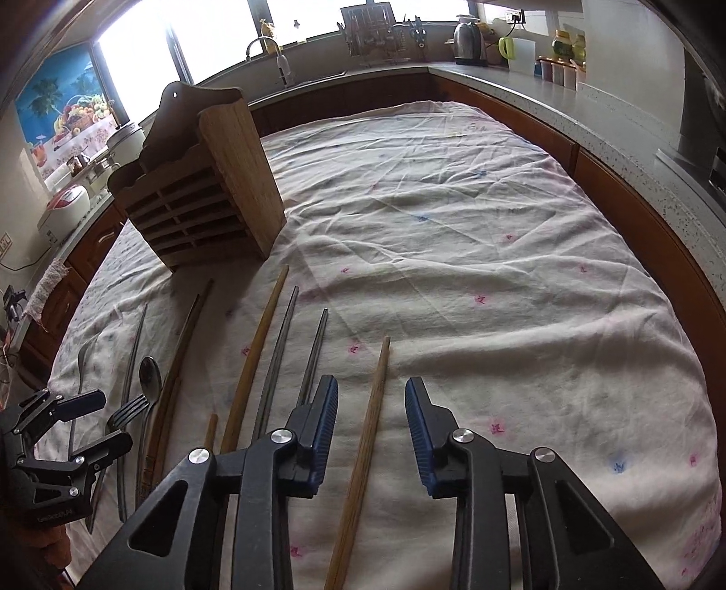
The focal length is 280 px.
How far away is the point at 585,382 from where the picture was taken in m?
0.12

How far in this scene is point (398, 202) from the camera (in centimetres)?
23.9

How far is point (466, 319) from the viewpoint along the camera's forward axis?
6.15 inches

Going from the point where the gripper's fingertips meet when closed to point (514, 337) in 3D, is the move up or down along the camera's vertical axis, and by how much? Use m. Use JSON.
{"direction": "up", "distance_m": 0.022}

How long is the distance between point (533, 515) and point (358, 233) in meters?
0.21

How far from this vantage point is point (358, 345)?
16.1 cm

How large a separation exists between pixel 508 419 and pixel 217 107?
0.27 meters

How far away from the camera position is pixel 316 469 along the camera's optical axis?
7.2 centimetres

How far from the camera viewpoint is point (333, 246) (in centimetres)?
21.9

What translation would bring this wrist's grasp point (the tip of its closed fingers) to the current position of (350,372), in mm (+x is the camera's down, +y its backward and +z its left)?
(-3, -23, 12)

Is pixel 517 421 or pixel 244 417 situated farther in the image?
pixel 244 417

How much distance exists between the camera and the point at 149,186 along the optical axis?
16.5 cm

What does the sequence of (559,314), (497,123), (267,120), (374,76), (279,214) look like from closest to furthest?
(559,314) → (279,214) → (497,123) → (374,76) → (267,120)

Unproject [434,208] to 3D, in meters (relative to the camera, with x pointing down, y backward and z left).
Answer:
(-0.088, -0.225, -0.057)

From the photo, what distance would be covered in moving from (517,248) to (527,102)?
1.228ft

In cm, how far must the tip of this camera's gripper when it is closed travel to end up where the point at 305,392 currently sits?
4.2

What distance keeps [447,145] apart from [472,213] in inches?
6.43

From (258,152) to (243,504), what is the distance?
9.71 inches

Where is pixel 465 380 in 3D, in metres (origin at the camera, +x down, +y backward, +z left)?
(0.035, -0.136, -0.050)

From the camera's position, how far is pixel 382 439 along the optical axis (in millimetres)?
127

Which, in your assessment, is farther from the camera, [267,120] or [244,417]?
[267,120]

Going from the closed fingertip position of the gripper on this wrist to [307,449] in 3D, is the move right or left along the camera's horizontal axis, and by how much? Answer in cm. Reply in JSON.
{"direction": "left", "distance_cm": 1.9}

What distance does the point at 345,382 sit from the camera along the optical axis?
0.488 ft

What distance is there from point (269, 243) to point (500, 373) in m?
0.21

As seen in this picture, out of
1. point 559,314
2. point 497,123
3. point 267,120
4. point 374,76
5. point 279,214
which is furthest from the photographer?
point 267,120

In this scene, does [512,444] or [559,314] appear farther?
[559,314]

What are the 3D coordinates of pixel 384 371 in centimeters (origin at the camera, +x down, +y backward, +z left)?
(3.2, -14.8, -0.8)
